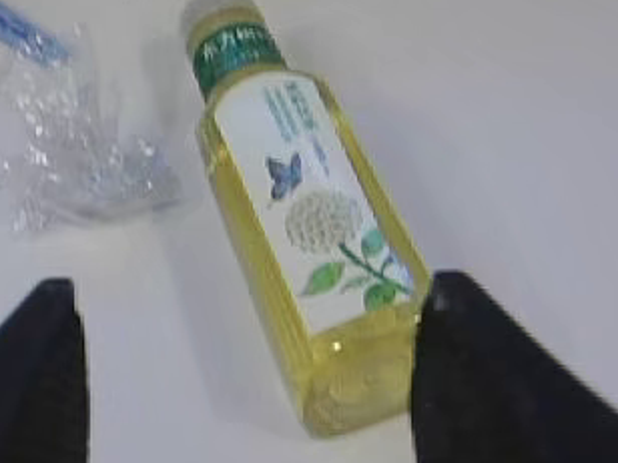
(1) Would the plastic sheet seen at column 73, row 145 be more than 90 centimeters from the camera in this shot?
Solution: Nope.
(2) Along the viewing direction, how far away is the bottle seen at column 299, row 205 in centimeters?
Solution: 36.1 centimeters.
(3) Please tell me the depth of point column 354, row 453 as seen from the camera. [centimeters]
Solution: 37.5 centimeters.
(4) Point column 404, row 315 or point column 117, row 43: which one is farther away from the camera?
Solution: Point column 117, row 43.
(5) How far is point column 352, row 197 from where the picture was taken in centimeters?
Solution: 36.2 centimeters.
